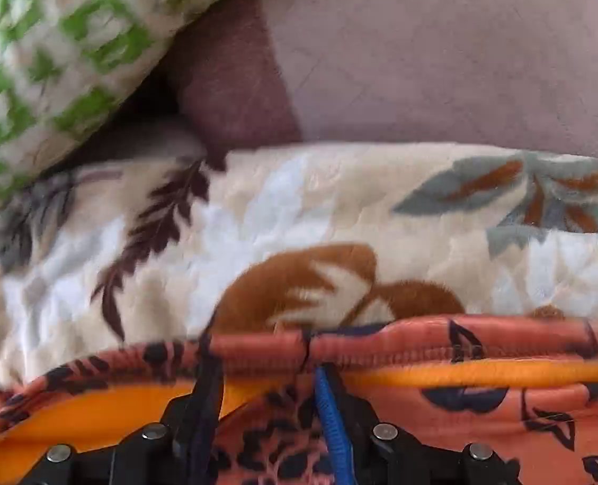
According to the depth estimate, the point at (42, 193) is 17.4 cm from the camera.
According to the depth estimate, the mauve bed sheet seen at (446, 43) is 15.8 cm from the camera.
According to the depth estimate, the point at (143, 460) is 5.5 cm from the camera.
